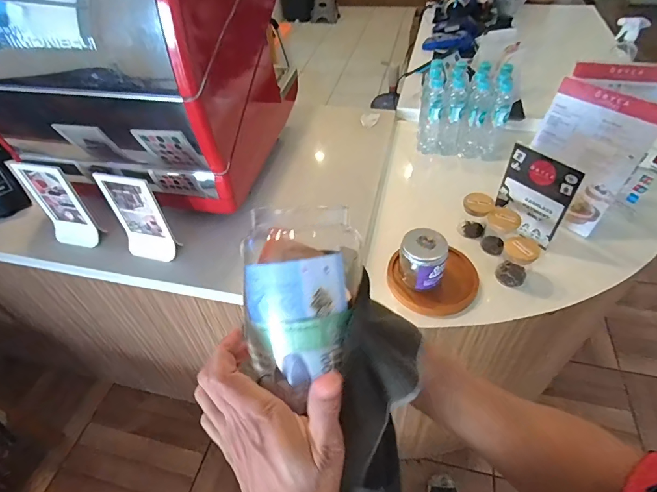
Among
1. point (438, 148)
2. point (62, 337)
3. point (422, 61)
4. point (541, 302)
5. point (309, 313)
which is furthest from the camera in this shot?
point (422, 61)

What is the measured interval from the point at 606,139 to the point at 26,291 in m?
1.552

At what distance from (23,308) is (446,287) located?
4.282 feet

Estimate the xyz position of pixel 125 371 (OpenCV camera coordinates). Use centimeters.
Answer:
(-76.7, 47.5, 143.7)

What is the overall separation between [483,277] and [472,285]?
0.166 feet

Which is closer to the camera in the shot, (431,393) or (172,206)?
(431,393)

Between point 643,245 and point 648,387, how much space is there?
1024 millimetres

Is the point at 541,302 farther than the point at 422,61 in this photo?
No

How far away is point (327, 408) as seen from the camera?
9.42 inches

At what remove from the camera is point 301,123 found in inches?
45.58

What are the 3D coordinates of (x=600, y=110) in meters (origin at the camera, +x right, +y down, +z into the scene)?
(0.561, -0.281, 0.801)

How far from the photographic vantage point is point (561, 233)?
2.927 ft

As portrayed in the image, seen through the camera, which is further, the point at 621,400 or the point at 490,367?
the point at 621,400

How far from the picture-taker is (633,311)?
1.658m

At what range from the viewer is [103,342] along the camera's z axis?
1.263 m

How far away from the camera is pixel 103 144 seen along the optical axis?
0.864 meters

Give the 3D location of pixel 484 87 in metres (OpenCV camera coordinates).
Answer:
(0.405, -0.413, 1.004)

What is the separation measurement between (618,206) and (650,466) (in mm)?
792

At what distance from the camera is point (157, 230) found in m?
0.810

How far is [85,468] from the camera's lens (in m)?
1.374

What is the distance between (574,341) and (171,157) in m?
1.640

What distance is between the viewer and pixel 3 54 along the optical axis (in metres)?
0.666

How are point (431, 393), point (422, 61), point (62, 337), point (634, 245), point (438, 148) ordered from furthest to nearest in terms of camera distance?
point (422, 61), point (62, 337), point (438, 148), point (634, 245), point (431, 393)
